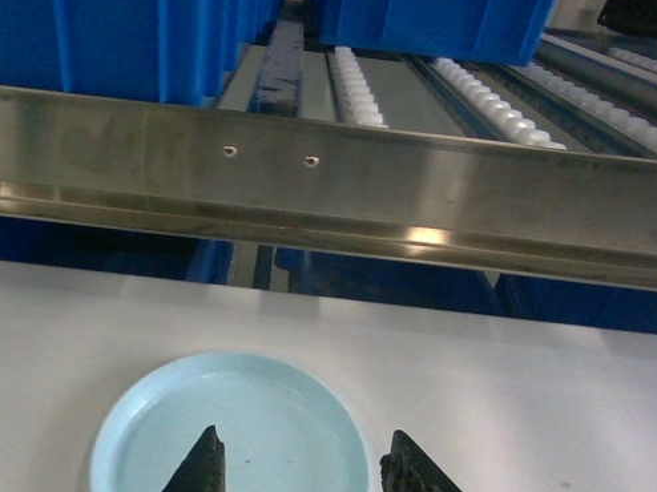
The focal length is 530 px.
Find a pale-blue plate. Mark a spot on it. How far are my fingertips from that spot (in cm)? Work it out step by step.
Where the fingertips would meet: at (302, 443), depth ≈ 10.1 cm
Pale-blue plate: at (295, 456), depth ≈ 37.6 cm
Forward = object depth - fingertip depth = 37.6 - 10.1 = 27.5 cm
Right of the fingertips ≈ 2.0 cm
Down from the fingertips ≈ 7.2 cm
Straight-line distance = √(forward² + right² + down²) = √(27.5² + 2.0² + 7.2²) = 28.5 cm
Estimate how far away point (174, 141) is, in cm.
36.7
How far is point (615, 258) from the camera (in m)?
0.412
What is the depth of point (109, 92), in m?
0.353
